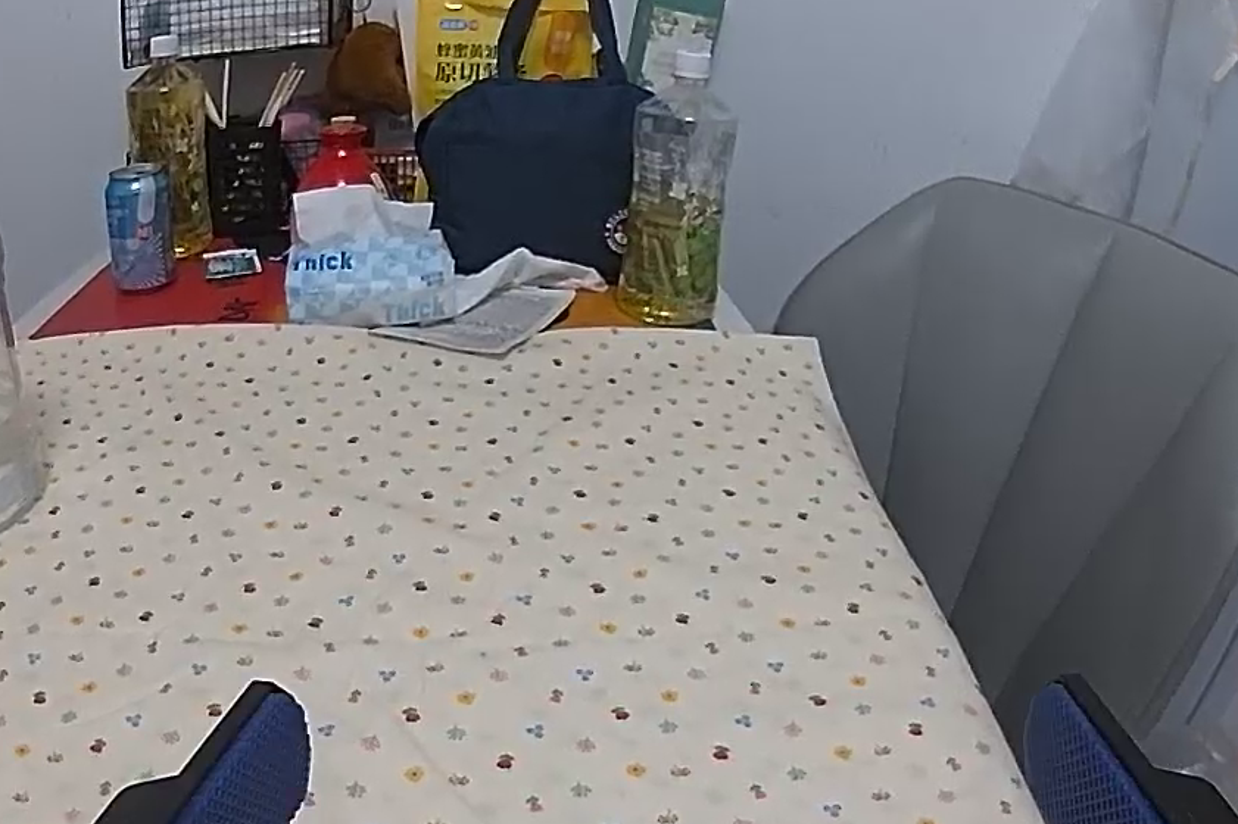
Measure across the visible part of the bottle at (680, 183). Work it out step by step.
True size ≈ 7.7 cm
Opposite edges: (632, 179), (725, 188)
Size in the image = √((725 − 632)² + (188 − 179)²) = 93 px
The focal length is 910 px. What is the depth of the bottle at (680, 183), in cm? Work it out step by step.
Depth = focal length × true size ÷ size in the image = 910 × 7.7 ÷ 93 = 75.3 cm
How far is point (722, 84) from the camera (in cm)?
110.2
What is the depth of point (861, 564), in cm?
49.2
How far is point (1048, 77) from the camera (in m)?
1.157
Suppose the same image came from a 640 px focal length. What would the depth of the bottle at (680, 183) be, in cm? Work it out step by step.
Depth = focal length × true size ÷ size in the image = 640 × 7.7 ÷ 93 = 53.0 cm
